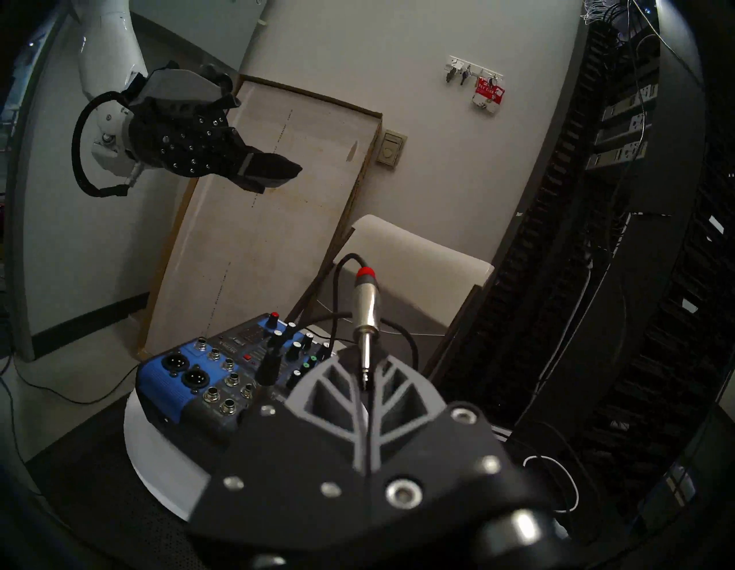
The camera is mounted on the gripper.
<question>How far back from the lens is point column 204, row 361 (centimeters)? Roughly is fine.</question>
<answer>roughly 23 cm</answer>
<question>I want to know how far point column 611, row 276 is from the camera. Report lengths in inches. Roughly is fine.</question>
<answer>roughly 16 in</answer>
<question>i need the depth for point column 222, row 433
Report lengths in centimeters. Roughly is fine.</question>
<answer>roughly 18 cm</answer>
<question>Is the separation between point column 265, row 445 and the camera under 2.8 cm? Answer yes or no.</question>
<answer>no</answer>
